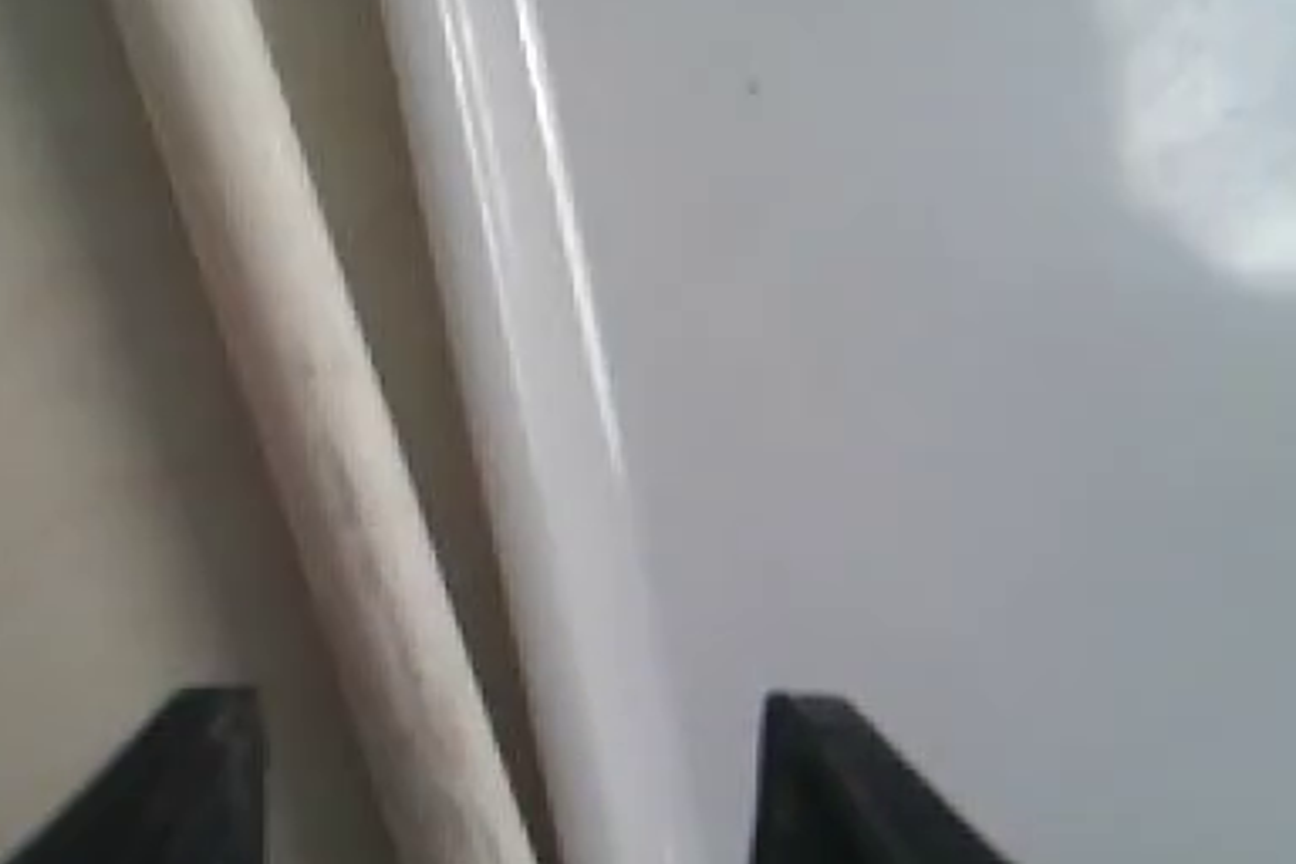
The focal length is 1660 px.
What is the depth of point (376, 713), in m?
0.178
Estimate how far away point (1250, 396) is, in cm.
21.7
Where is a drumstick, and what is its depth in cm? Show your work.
Pixel: (288, 312)
Edge pixels: (247, 403), (369, 363)
Span in pixels = sqrt((369 - 247)**2 + (403 - 363)**2) = 128 px
Physical span ~ 1.3 cm
Depth = focal length * physical span / span in pixels = 1660 * 1.3 / 128 = 16.9 cm
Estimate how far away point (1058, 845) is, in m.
0.212
